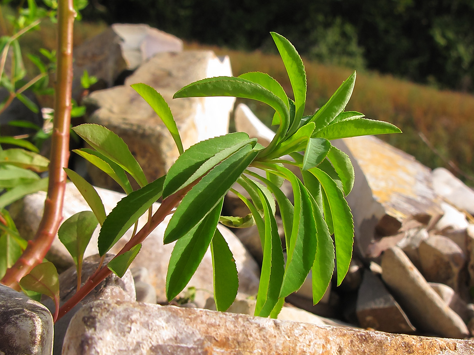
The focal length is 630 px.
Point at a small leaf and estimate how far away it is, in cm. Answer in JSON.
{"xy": [190, 252], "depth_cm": 31.4}
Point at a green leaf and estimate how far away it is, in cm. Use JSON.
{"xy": [270, 265], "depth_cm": 32.4}
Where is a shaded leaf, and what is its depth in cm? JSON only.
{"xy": [223, 272], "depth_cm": 34.0}
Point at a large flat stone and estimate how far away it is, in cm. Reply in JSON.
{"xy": [145, 119], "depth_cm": 78.4}
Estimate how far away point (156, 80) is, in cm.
98.5
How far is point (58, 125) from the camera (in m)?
0.44
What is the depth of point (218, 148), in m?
0.31
